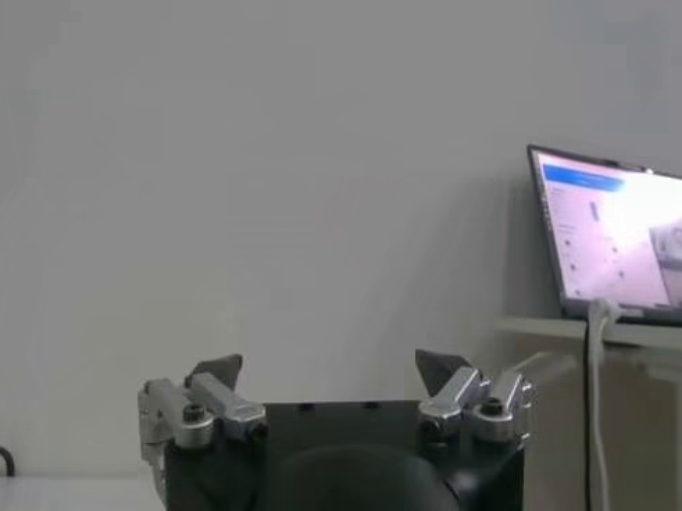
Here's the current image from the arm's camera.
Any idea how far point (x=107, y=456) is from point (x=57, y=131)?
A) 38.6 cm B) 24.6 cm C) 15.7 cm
A

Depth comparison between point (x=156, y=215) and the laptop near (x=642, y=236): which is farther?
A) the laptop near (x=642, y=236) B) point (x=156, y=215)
A

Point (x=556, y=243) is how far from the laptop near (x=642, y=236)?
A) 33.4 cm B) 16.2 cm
B

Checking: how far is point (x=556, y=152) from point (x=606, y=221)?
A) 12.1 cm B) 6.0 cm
A

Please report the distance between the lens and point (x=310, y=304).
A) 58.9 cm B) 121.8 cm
A

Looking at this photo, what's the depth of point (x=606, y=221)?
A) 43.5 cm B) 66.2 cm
B

